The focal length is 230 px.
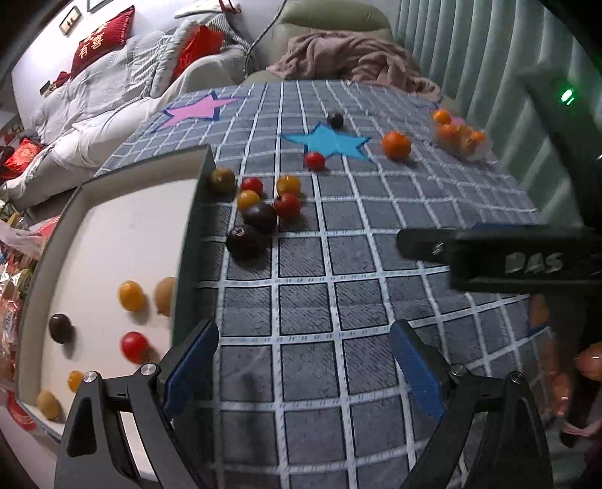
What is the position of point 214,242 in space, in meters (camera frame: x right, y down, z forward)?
(-0.074, -0.012, 0.183)

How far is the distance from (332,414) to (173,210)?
0.721 ft

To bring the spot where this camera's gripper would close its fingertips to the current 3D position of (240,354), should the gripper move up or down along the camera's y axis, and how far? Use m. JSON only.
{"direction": "down", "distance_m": 0.026}

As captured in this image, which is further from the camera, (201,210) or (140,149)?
(140,149)

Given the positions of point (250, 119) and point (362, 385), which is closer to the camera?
point (362, 385)

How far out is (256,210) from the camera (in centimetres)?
17.7

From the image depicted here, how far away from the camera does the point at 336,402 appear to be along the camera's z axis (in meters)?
0.118

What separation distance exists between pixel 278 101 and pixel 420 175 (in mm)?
318

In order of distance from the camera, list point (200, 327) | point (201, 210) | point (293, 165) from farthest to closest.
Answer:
point (293, 165) > point (201, 210) > point (200, 327)

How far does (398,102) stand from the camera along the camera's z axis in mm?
434

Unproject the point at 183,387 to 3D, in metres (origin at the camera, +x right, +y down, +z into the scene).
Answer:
(-0.046, 0.049, 0.069)

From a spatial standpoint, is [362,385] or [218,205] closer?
[362,385]

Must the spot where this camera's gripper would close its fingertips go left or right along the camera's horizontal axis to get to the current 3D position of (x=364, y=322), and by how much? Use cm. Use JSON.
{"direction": "right", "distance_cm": 4.1}

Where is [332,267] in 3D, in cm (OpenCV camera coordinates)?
(2.1, 0.7, 17.2)

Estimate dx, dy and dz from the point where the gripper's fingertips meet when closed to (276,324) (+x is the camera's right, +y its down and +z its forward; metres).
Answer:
(-0.018, 0.009, 0.016)

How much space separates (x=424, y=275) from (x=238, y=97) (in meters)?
0.508

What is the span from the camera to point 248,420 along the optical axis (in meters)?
0.110

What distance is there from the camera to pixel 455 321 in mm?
145

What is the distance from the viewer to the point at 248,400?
118 mm

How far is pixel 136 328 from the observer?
0.134 meters

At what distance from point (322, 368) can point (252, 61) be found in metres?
1.572

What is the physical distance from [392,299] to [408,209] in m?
0.103

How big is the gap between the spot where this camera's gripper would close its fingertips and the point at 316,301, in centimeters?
2.8

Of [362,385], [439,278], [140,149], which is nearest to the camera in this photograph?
[362,385]

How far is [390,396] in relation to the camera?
11.9 cm

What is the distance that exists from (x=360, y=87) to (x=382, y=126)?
0.264m

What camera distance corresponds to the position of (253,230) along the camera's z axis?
0.169 meters
